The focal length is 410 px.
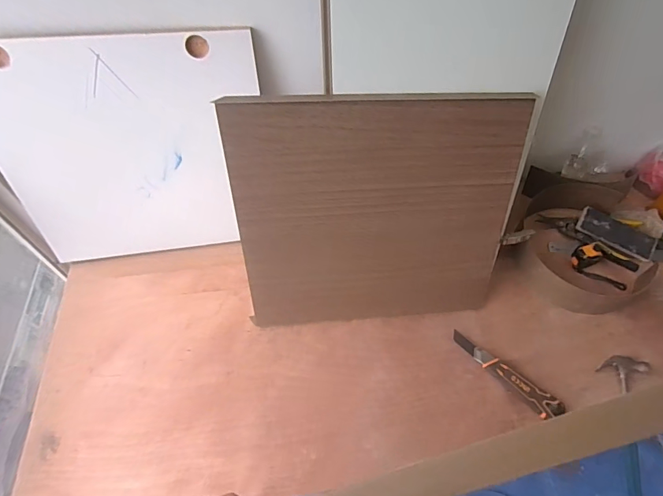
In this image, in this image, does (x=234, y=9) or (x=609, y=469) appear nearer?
(x=234, y=9)

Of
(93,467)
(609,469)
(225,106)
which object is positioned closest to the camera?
(225,106)

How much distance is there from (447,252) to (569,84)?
522mm

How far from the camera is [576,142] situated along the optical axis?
94.2 cm

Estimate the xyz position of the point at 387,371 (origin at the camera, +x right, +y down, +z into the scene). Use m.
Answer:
(0.110, 0.236, 0.779)

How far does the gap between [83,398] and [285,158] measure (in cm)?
54.7

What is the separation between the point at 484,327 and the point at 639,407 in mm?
589

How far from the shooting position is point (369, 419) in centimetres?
73.5

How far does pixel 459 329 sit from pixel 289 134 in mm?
500

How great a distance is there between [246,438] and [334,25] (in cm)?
65.5

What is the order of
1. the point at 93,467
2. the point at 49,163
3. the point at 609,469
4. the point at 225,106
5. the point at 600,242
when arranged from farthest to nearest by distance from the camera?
the point at 609,469, the point at 600,242, the point at 49,163, the point at 93,467, the point at 225,106

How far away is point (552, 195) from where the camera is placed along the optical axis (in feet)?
3.167

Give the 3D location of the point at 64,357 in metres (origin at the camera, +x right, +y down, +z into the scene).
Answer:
(-0.472, 0.196, 0.779)

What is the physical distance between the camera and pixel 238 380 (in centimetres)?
77.1

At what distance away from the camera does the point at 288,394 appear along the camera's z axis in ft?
2.482

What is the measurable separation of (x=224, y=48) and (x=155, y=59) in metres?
0.110

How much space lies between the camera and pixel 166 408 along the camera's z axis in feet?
2.452

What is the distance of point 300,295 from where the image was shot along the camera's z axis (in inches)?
31.84

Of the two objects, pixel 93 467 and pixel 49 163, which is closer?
pixel 93 467

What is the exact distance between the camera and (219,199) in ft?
2.817

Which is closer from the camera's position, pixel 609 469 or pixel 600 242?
pixel 600 242

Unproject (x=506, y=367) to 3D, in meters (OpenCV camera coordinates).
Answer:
(0.332, 0.226, 0.754)

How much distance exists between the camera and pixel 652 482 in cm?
117.0
